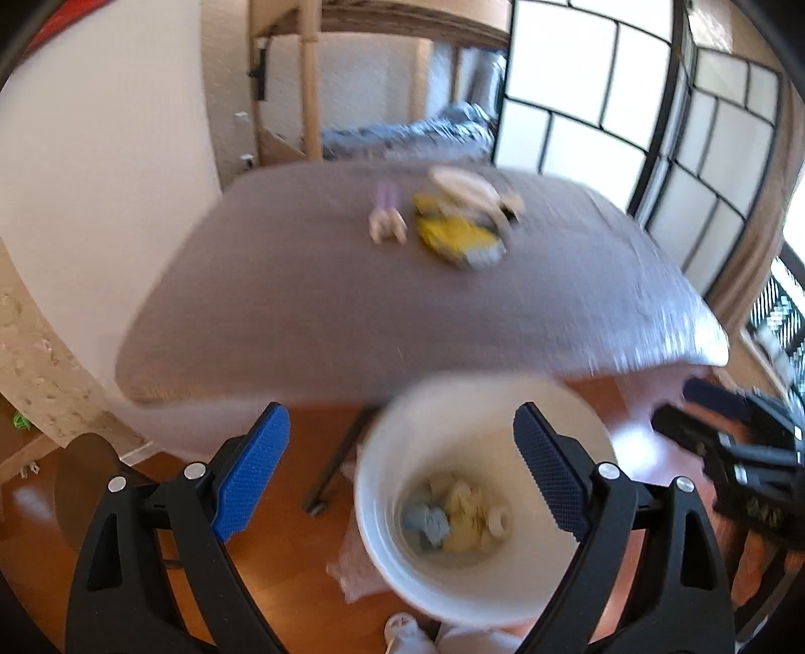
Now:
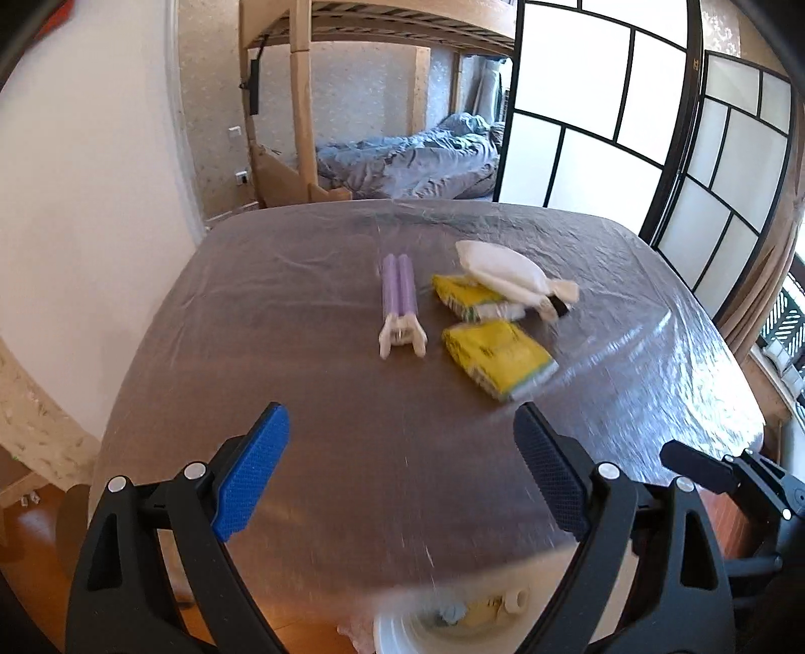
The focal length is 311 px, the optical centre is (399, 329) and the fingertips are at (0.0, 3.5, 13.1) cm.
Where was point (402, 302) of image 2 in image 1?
[388, 205]
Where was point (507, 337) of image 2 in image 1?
[465, 227]
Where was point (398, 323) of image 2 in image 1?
[384, 215]
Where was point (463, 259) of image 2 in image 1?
[433, 178]
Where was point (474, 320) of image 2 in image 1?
[441, 218]
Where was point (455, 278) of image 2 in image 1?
[428, 193]
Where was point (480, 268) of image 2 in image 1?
[443, 179]
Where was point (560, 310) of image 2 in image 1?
[509, 217]
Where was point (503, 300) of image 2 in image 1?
[463, 205]
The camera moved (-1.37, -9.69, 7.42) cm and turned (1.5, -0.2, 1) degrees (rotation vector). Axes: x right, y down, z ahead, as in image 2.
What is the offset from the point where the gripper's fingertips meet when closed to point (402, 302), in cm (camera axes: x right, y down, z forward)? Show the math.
Match in image 1: (388, 205)
Lens distortion: too large to triangulate
Depth by eye: about 22.8 cm
Right of the camera = (x - centre x) * depth / focal length = (402 - 399) * 22.8 / 311 = 0.2 cm
Down from the camera = (y - centre y) * depth / focal length = (302 - 329) * 22.8 / 311 = -2.0 cm
From the fingertips = (right, down, depth) - fingertips = (0.2, -2.0, 22.8) - (0.0, 3.5, 13.1) = (0.2, -5.5, 9.7) cm
Between the fingers? no
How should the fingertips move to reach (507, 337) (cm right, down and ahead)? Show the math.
Match in image 1: (465, 227)
Lens distortion: too large to triangulate
Depth by eye: about 21.5 cm
Right of the camera: about 7.8 cm
Down from the camera: about 0.6 cm
From the fingertips = (right, down, depth) - fingertips = (7.8, 0.6, 21.5) - (0.0, 3.5, 13.1) = (7.8, -2.9, 8.4) cm
Between the fingers? no
